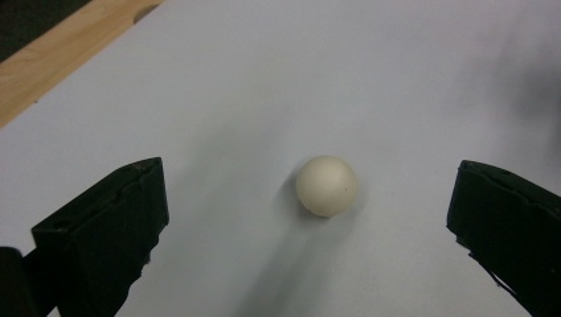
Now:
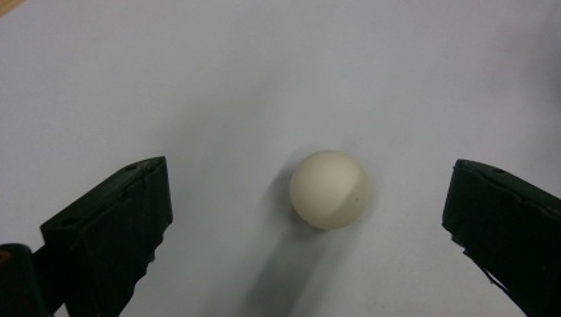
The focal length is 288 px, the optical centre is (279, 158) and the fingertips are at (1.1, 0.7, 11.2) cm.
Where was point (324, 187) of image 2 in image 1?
[320, 181]
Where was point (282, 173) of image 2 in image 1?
[289, 178]
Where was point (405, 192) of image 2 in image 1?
[392, 191]
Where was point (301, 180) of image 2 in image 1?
[302, 179]
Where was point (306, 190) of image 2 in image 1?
[307, 186]
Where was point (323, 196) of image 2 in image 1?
[320, 188]
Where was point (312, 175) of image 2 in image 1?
[311, 173]
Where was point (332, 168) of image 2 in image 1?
[327, 167]
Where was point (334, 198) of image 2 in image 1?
[328, 189]
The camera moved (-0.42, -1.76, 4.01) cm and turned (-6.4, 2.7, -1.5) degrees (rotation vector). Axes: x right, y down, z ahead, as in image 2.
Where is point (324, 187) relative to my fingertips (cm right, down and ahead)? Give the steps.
Same point in image 1: (320, 181)
Lens distortion: small
With the camera's turn undone = (320, 181) rotated by (6.4, -2.7, 1.5) degrees = (306, 150)
Parallax in y = 150 - 187 = -37 px
Pixels from centre = 150 - 158 = -8 px
Depth = (focal length * move down - pixels from centre * move ahead) / parallax = (288 * (-1.76) - (-8) * 4.01) / (-37) = (-506.88 - (-32.08)) / (-37) = -474.8 / (-37) = 12.8 cm
Right of the camera = (x - centre x) * depth / focal length = (324 - 279) * 12.8 / 288 = 2.0 cm
Down from the camera = (y - centre y) * depth / focal length = (187 - 158) * 12.8 / 288 = 1.3 cm
Offset = (right, down, depth) - fingertips = (2.0, 1.3, 12.8) - (1.1, 0.7, 11.2) = (0.9, 0.6, 1.6) cm
Would closing now pinch that exact spot? maybe
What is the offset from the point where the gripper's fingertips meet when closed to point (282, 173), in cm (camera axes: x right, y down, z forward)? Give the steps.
Same point in image 1: (289, 178)
Lens distortion: small
With the camera's turn undone = (289, 178) rotated by (6.4, -2.7, 1.5) degrees = (275, 146)
Parallax in y = 146 - 173 = -27 px
Pixels from centre = 146 - 158 = -12 px
Depth = (focal length * move down - pixels from centre * move ahead) / parallax = (288 * (-1.76) - (-12) * 4.01) / (-27) = (-506.88 - (-48.12)) / (-27) = -458.76 / (-27) = 17.0 cm
Right of the camera = (x - centre x) * depth / focal length = (282 - 279) * 17.0 / 288 = 0.2 cm
Down from the camera = (y - centre y) * depth / focal length = (173 - 158) * 17.0 / 288 = 0.9 cm
Offset = (right, down, depth) - fingertips = (0.2, 0.9, 17.0) - (1.1, 0.7, 11.2) = (-0.9, 0.2, 5.8) cm
Would closing now pinch that exact spot? no
